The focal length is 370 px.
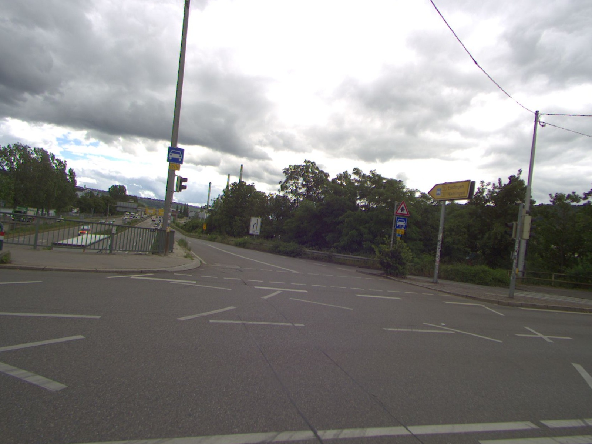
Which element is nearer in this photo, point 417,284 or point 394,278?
point 417,284

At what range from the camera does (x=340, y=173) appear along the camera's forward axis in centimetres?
5031

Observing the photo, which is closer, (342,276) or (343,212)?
(342,276)

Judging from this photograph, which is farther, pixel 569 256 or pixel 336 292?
pixel 569 256

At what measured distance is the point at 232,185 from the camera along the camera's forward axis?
232ft

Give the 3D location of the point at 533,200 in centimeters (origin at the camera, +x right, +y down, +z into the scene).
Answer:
(1768, -155, 2661)

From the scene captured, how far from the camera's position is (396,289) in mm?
13224

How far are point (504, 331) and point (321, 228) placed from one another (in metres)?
28.5

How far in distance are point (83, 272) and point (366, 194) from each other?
26434 millimetres

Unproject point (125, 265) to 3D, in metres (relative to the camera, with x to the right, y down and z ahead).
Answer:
(-4.84, 1.20, 10.56)

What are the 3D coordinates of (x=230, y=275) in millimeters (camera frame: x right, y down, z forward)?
(-2113, 1654, 11836)

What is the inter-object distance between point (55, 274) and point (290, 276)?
745 centimetres

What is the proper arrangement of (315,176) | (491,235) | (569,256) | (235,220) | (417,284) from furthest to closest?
(235,220) > (315,176) > (569,256) > (491,235) > (417,284)

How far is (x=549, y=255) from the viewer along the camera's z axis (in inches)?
1219

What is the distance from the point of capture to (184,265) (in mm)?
12259

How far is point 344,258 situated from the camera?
93.9 ft

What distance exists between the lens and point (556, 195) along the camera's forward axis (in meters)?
29.9

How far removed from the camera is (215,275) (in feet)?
37.0

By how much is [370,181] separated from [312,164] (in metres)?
16.0

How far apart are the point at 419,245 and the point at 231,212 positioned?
49265mm

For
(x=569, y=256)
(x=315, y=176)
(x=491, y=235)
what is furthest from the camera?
(x=315, y=176)

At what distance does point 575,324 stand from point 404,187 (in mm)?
19959

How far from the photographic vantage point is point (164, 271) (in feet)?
34.8
